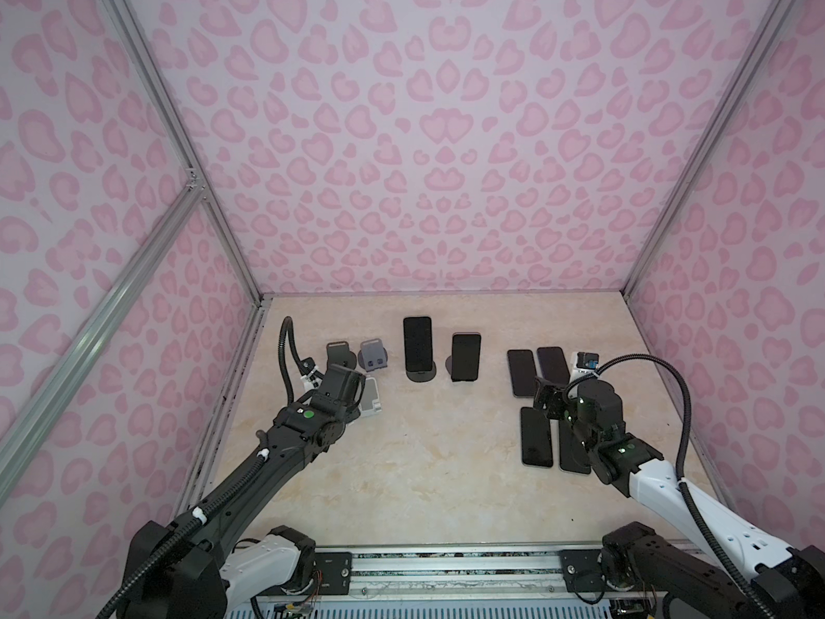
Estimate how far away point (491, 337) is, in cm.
112.6
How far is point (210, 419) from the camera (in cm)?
100.4
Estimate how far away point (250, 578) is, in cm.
52.6
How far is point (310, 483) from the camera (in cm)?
86.9
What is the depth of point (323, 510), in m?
0.826
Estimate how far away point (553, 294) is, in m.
1.240
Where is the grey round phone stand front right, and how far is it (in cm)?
(372, 356), 102.8 cm
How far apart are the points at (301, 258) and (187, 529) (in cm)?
85.2
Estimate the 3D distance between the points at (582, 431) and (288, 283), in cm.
94.7
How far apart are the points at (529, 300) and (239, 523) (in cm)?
99.3
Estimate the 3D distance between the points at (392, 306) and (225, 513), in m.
0.822
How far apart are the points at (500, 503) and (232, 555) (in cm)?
52.6
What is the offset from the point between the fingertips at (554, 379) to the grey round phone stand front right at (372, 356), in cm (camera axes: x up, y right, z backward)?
4.0, -42.1, -17.5
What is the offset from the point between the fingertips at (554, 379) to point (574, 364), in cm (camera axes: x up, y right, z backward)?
4.3, 0.3, 10.4
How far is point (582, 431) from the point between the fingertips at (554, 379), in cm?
18.8
